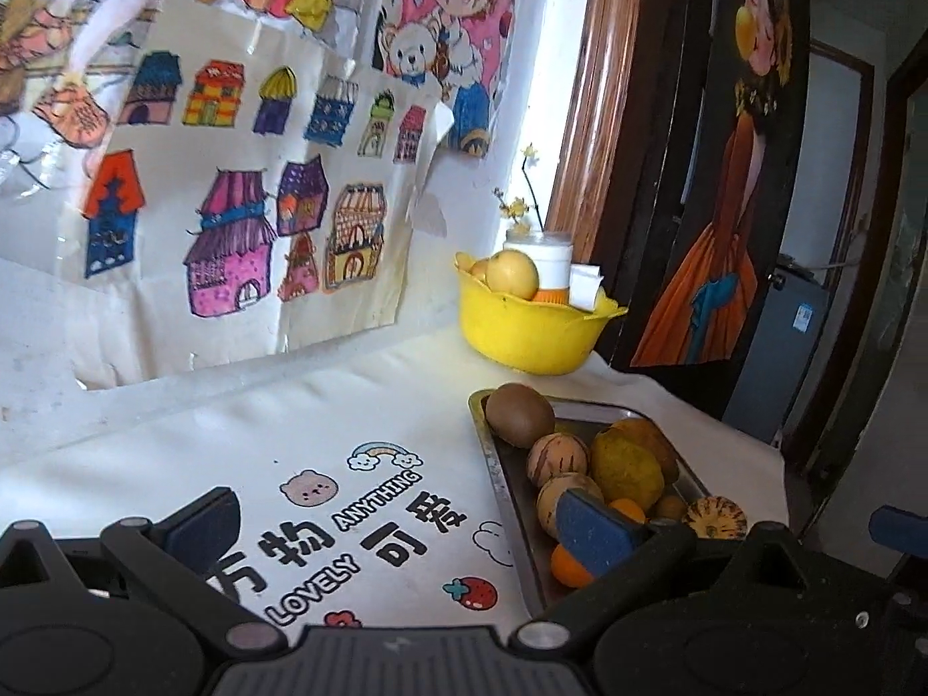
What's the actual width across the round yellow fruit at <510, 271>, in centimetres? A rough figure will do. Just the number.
5
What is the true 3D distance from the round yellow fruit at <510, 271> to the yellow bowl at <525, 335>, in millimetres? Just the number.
73
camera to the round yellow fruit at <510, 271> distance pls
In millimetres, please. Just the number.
486
